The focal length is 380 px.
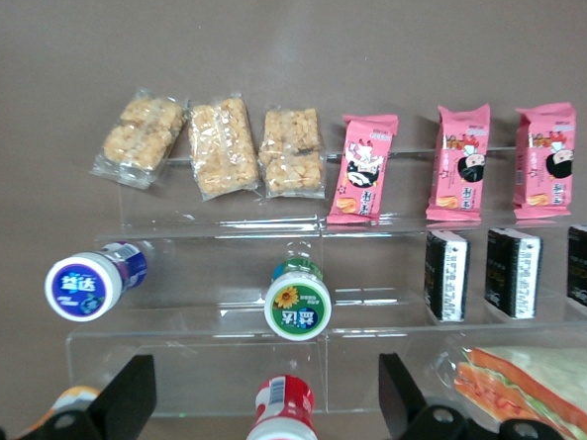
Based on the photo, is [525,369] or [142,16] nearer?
[525,369]

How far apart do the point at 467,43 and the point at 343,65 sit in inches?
5.87

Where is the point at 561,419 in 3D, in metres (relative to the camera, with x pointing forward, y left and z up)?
(0.252, -0.181, -0.135)

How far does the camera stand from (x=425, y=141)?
1.518ft

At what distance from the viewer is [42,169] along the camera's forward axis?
18.42 inches

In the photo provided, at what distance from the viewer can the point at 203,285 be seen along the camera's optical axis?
0.48 meters

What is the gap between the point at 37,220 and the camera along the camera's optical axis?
0.47 m

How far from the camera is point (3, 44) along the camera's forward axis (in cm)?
45.4

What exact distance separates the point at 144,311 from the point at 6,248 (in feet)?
0.62

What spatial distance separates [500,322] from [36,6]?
620 millimetres

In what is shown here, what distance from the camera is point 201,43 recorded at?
45.3cm

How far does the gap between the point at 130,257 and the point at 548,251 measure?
46.3 centimetres

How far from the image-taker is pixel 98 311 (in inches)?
12.21

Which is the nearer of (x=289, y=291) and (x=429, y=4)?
(x=289, y=291)

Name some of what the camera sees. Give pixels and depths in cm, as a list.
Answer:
- red canister (281,439): 25.4 cm
- green gum (298,304): 31.0 cm

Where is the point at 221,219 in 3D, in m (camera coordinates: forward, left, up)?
(0.472, 0.089, 0.001)

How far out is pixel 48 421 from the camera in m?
0.10

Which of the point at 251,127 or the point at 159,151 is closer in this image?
the point at 159,151
